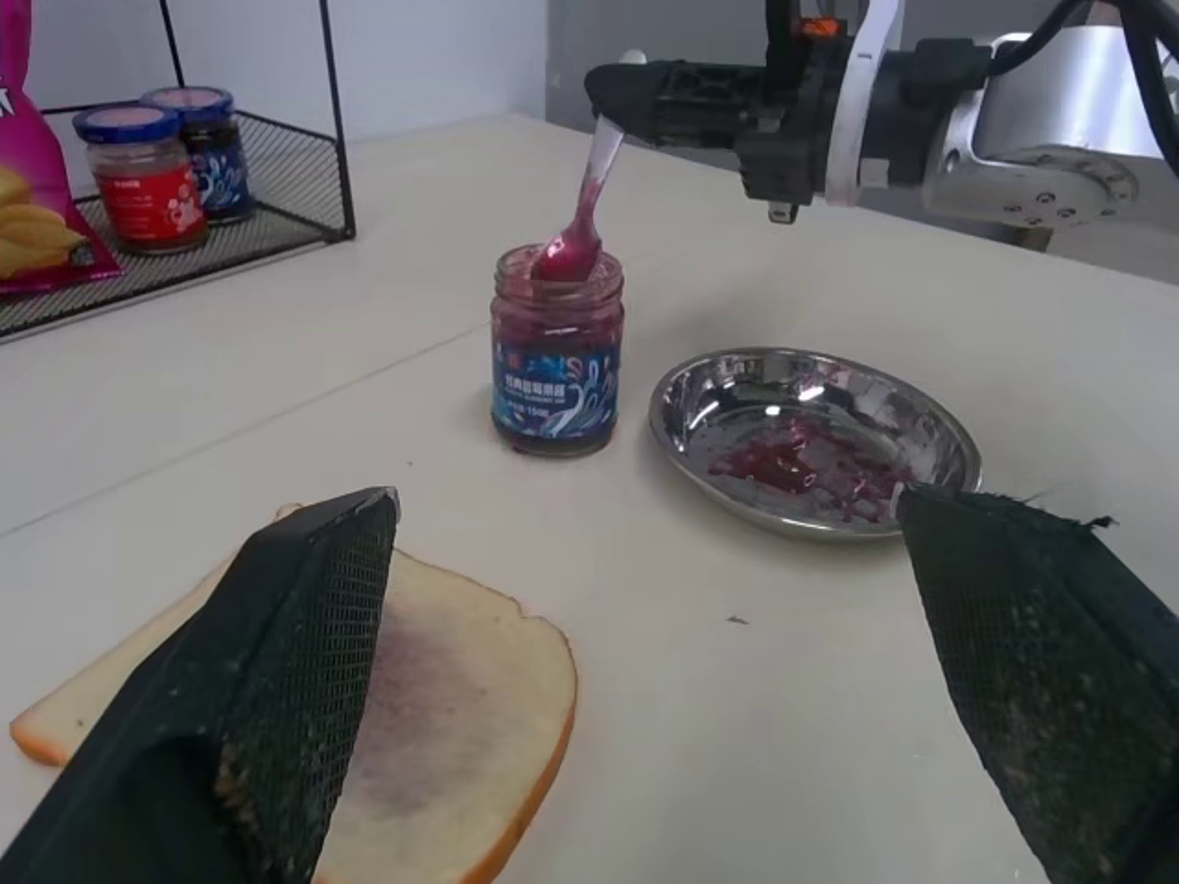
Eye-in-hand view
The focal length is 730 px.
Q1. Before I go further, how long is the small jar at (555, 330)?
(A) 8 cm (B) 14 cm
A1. (A)

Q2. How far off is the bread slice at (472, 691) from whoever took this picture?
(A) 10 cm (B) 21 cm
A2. (B)

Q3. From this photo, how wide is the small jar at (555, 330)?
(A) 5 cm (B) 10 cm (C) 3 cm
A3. (A)

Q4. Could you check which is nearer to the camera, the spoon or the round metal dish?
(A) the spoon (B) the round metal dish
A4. (A)

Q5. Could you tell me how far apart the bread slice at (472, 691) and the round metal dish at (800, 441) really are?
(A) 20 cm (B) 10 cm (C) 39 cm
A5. (A)

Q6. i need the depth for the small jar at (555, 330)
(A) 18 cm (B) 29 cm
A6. (B)

